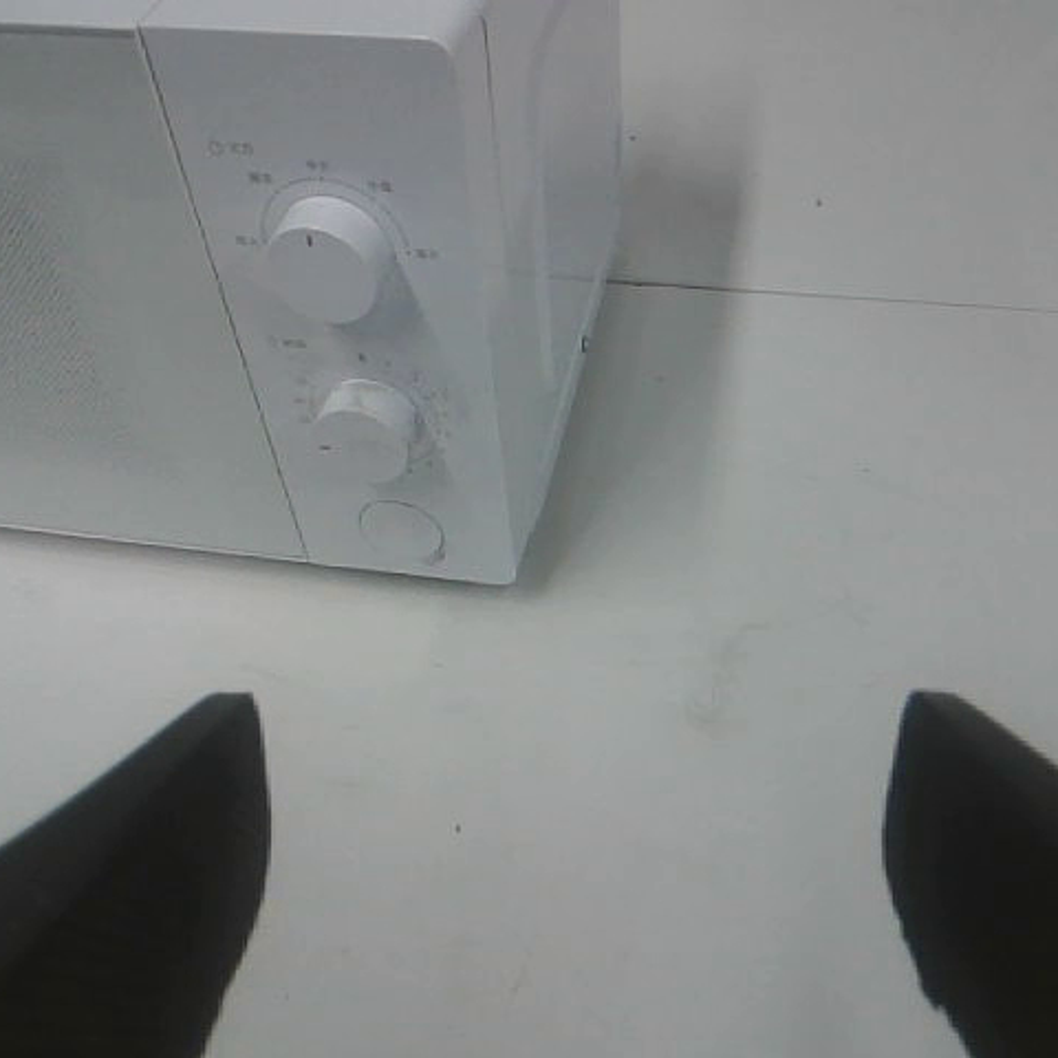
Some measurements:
Does the round button near (329, 254) stretch wider than 20 mm?
Yes

How far does the round button near (329, 254) lie from the point of view of this shot?
Around 337 mm

